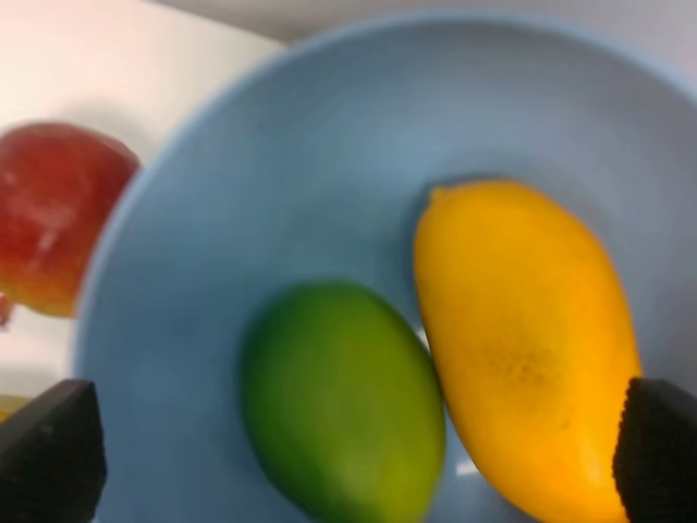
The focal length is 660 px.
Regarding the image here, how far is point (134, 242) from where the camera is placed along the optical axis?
19.5 cm

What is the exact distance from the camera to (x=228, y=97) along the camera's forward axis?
0.182 metres

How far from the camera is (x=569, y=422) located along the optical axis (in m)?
0.186

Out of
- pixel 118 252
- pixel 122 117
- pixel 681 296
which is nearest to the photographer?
pixel 118 252

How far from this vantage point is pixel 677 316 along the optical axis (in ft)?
0.799

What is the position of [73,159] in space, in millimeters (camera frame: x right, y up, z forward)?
(-98, 36, 237)

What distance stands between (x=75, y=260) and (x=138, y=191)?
0.209 ft

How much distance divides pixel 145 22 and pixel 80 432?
0.809 feet

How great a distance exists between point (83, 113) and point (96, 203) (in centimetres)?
8.5

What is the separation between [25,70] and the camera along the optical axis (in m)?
0.309

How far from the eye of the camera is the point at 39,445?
0.294 feet

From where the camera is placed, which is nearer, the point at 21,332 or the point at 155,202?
the point at 155,202

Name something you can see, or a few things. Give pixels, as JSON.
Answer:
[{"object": "round light-blue glossy bowl", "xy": [326, 131]}]

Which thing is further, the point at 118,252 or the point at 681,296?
the point at 681,296

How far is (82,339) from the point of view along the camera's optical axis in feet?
0.623

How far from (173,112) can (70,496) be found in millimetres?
232

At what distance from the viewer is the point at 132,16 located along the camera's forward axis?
0.301 metres

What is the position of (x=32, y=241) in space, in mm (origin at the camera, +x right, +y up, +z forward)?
(-108, 7, 226)
